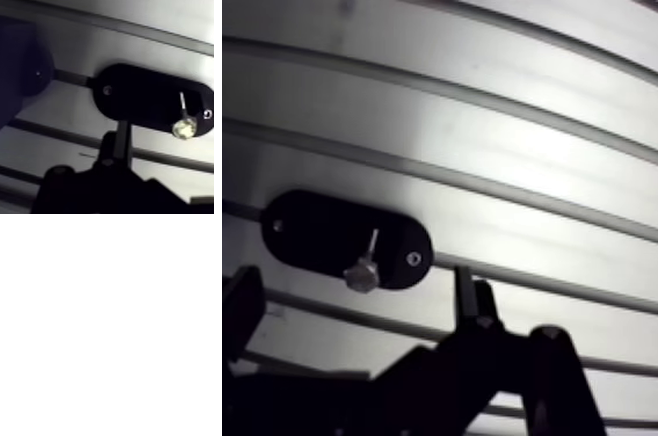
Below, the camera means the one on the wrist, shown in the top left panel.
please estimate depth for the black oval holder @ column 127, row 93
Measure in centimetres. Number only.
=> 25.0
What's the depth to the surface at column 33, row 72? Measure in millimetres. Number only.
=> 251
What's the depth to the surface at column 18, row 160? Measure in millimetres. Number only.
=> 284
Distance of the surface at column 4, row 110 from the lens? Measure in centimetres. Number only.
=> 22.2
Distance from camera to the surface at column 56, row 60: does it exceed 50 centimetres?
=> No
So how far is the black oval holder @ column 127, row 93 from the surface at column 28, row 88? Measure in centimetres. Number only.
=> 7.9
